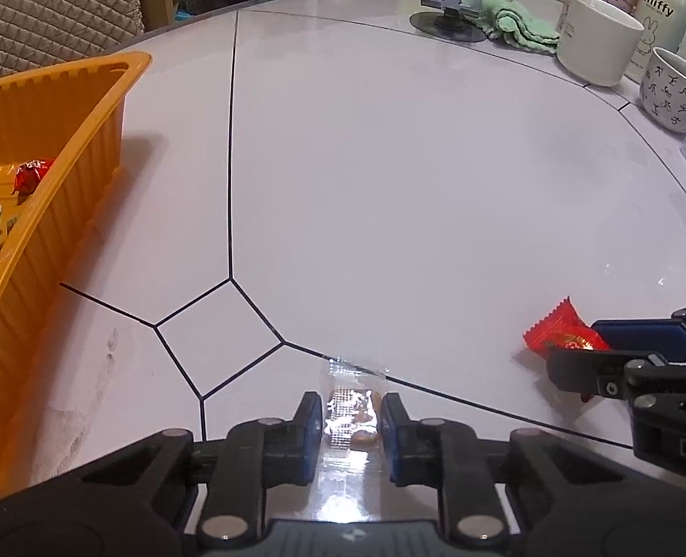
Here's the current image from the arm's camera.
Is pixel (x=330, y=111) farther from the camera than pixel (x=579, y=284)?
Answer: yes
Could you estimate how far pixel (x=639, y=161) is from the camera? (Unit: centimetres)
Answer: The estimated depth of pixel (x=639, y=161) from the camera is 30.6cm.
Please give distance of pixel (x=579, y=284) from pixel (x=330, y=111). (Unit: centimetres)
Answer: Between pixel (x=579, y=284) and pixel (x=330, y=111), the distance is 20.4cm.
